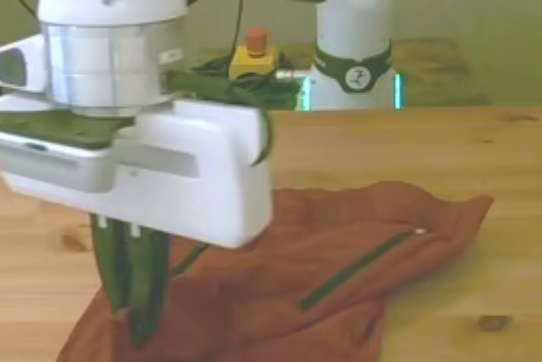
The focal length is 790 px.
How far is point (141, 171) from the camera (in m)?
0.472
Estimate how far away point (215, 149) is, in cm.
43.4
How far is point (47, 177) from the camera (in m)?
0.522
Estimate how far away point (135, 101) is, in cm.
44.7
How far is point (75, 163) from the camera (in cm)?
50.3
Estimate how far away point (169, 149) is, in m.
0.457
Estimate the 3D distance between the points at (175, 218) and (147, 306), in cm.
8.9
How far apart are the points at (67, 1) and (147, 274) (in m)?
0.181
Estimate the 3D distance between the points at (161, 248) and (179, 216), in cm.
5.8
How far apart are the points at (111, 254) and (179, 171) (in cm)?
9.7
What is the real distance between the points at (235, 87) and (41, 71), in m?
0.118
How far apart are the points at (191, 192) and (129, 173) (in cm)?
4.7
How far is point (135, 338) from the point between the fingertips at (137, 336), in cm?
1.6
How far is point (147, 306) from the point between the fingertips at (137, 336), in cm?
3.3
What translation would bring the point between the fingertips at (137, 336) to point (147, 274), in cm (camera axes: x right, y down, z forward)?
1.1, -4.7, -3.5
